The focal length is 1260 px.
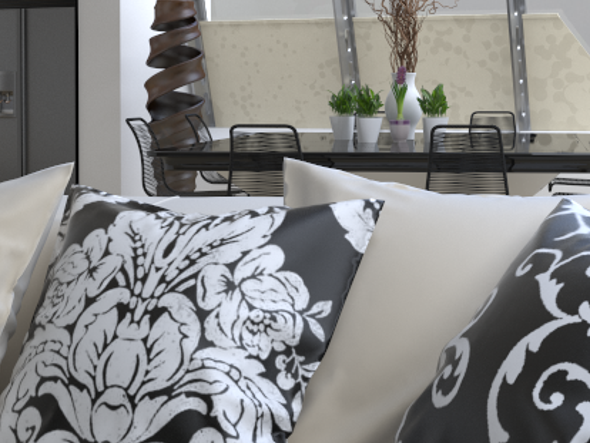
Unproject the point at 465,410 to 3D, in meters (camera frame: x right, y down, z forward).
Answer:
(0.22, 0.24, 1.63)

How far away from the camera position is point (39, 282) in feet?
7.34

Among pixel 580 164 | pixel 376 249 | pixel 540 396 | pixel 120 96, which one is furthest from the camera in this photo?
pixel 120 96

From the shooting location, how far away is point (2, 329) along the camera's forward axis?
6.60 feet

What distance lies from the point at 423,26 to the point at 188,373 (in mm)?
9280

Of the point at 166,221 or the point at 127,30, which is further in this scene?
the point at 127,30

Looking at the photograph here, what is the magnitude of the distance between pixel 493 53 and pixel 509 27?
1.38 feet

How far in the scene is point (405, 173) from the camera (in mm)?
6856

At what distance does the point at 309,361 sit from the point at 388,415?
0.14 meters

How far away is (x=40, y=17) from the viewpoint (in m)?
11.0

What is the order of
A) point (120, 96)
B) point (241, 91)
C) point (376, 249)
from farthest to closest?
point (241, 91), point (120, 96), point (376, 249)

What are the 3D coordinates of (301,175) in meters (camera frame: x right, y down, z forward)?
(0.01, -0.08, 2.18)

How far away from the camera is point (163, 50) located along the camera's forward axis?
10.1m

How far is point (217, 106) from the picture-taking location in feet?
39.3

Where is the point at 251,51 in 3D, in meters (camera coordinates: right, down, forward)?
(-0.40, -1.56, 11.60)

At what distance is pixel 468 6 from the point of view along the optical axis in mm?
10663

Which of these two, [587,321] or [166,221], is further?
[166,221]

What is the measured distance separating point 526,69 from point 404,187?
8.69 meters

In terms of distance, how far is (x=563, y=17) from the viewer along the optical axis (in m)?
10.4

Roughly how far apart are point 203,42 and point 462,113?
8.39ft

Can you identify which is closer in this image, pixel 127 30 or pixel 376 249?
pixel 376 249

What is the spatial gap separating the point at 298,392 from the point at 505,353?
0.37 metres

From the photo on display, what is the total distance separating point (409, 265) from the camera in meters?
1.97
